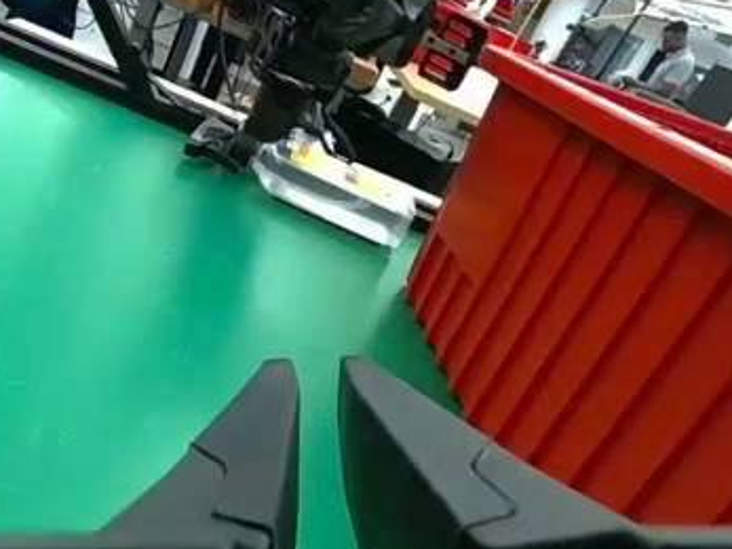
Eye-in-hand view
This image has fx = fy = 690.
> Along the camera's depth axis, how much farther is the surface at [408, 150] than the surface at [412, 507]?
My estimate is 242.4cm.
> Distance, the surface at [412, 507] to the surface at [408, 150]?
Close to 247.1cm.
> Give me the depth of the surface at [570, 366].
The depth is 35.5cm.
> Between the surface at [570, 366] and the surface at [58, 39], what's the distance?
65.4cm
